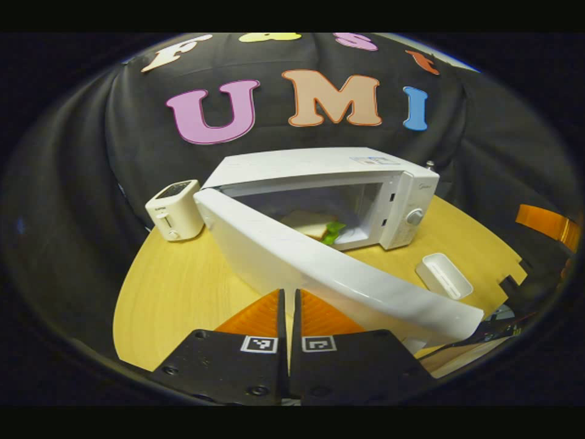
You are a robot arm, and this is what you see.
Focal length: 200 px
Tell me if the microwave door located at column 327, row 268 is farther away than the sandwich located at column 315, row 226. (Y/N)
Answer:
N
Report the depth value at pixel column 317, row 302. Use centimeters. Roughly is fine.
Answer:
Approximately 12 cm
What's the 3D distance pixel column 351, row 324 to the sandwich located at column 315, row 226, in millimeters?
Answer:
Approximately 292 mm
